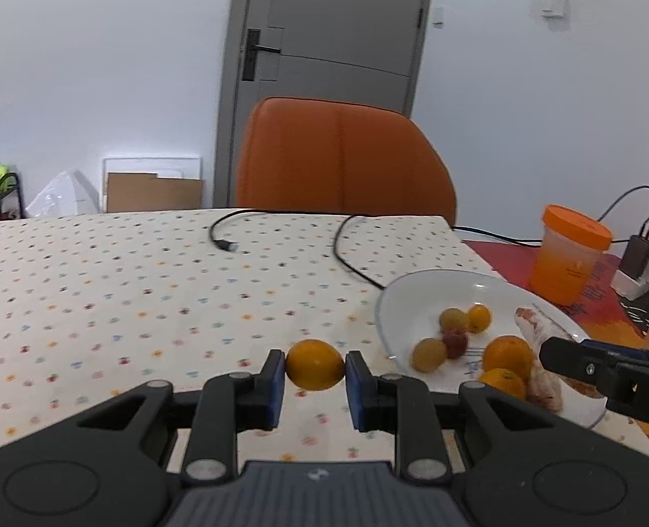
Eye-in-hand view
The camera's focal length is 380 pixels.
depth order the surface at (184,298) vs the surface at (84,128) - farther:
The surface at (84,128).
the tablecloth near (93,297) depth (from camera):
29.6 centimeters.
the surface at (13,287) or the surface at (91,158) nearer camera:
The surface at (13,287).
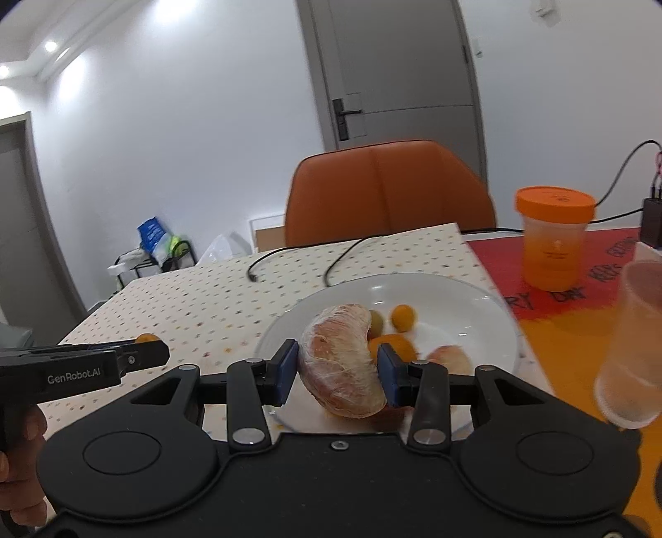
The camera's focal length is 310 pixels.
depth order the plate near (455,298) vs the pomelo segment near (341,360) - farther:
The plate.
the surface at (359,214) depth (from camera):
67.2 centimeters.
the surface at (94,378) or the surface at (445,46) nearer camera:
The surface at (94,378).
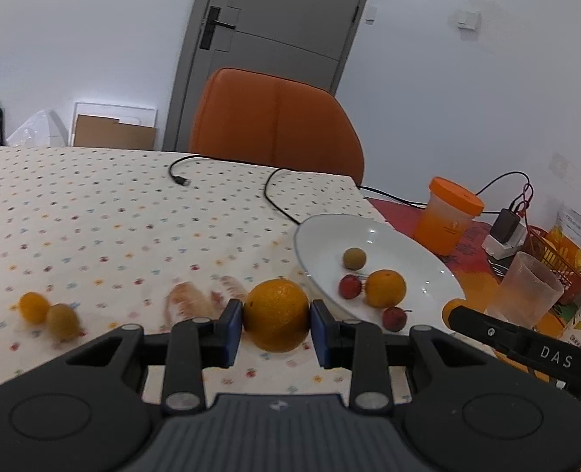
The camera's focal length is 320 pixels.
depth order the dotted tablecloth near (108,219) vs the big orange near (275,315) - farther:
The dotted tablecloth.
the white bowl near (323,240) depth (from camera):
37.7 centimeters.
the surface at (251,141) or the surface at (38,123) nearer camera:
The surface at (251,141).
